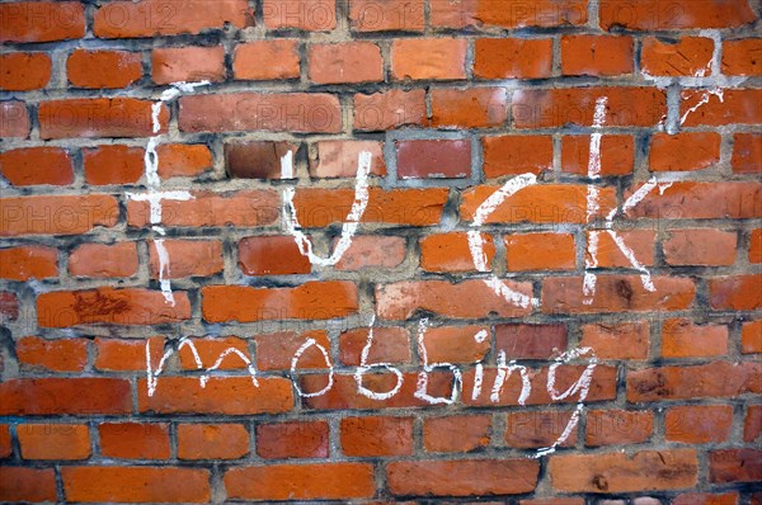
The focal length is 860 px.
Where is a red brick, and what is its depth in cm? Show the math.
Location: (260, 112)
Endpoints: (180, 112), (340, 112)
Apparent size = 340 - 180 = 160 px
True size ≈ 24.7 cm
Distance = focal length · true size / apparent size = 860 · 24.7 / 160 = 132.8 cm
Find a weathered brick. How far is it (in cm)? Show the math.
Location: (301, 482)
Endpoints: (225, 484), (372, 480)
Apparent size = √((372 - 225)² + (484 - 480)²) = 147 px
True size ≈ 23.8 cm
Distance = focal length · true size / apparent size = 860 · 23.8 / 147 = 139.2 cm
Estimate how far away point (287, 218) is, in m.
1.34
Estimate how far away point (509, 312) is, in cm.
135.7
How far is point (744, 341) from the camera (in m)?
1.37
